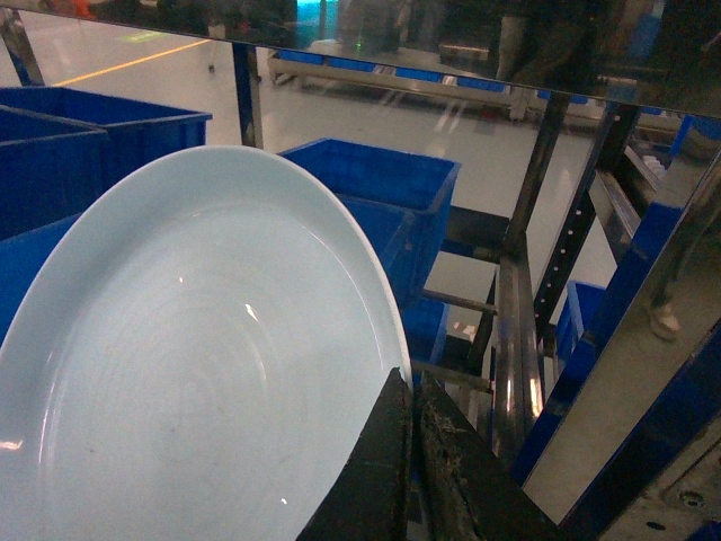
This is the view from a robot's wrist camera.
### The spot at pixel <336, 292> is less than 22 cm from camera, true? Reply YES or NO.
YES.

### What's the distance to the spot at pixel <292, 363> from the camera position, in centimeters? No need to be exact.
14 cm.

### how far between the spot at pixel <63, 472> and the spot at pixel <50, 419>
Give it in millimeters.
21 mm.

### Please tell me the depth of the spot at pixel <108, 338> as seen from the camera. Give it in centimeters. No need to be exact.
17 cm.

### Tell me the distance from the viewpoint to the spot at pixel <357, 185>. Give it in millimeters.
1085 mm.

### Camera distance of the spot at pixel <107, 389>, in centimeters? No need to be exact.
16 cm.

